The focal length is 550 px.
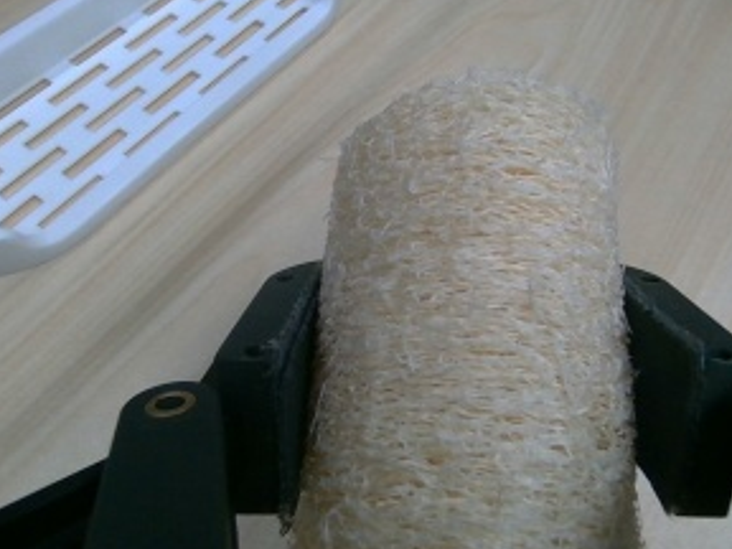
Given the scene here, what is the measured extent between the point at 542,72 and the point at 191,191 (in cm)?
12.6

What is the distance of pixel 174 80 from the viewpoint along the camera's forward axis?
191 mm

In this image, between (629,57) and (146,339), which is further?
(629,57)

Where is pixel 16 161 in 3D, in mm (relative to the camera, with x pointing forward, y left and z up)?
(176, 106, 35)

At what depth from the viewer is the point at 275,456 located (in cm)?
6.6

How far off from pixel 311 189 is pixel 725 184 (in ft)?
0.435

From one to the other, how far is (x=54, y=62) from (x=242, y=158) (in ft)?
0.250

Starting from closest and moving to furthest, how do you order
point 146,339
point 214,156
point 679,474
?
point 679,474 < point 146,339 < point 214,156

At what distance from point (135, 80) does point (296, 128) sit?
5.8 cm

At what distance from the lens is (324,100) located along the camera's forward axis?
7.36 inches

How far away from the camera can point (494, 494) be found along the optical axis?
5.2 cm

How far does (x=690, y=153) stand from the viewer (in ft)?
0.570

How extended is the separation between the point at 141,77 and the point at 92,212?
0.056m

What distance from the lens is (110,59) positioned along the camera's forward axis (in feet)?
0.640

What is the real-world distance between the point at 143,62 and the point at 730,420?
0.200m

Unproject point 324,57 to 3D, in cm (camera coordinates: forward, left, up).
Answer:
(19.6, 1.5, 7.7)

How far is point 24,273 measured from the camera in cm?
16.1

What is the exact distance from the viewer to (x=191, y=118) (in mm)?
179

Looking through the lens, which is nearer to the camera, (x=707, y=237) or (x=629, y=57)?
(x=707, y=237)

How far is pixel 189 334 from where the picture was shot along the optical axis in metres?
0.151

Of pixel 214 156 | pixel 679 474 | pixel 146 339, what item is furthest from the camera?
pixel 214 156

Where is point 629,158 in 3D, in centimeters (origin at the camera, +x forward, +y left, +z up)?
(17.3, -8.6, 3.8)
